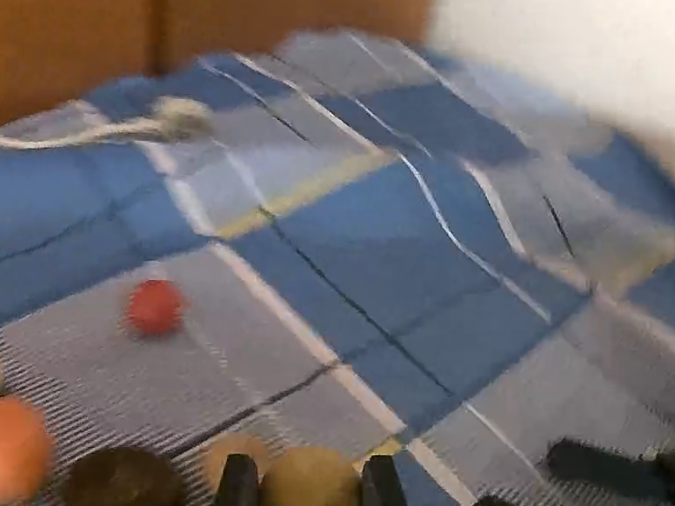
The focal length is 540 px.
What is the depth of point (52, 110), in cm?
38.0
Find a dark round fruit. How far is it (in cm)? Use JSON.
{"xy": [123, 496], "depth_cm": 17.4}
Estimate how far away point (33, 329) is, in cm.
24.0
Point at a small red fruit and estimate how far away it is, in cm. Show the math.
Pixel: (155, 308)
Edge pixels: (124, 309), (183, 309)
Size in the image = 183 − 124 = 59 px
Real size ≈ 2.8 cm
Distance from the camera = focal length × real size / size in the image = 540 × 2.8 / 59 = 25.6 cm
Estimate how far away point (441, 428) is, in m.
0.235
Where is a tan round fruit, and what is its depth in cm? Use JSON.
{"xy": [307, 501], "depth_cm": 11.1}
